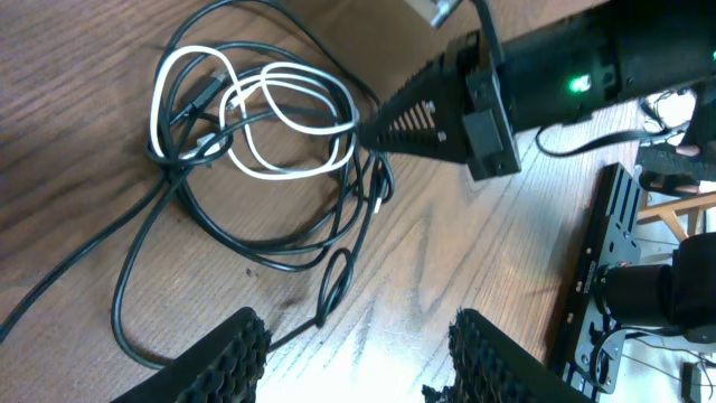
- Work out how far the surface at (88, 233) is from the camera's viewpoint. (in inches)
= 8.6
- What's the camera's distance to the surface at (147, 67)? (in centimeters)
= 25.7
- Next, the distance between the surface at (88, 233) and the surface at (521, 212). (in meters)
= 0.399
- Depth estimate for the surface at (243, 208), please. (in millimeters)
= 266
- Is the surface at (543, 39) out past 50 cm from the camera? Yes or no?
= No
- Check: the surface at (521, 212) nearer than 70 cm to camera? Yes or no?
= Yes
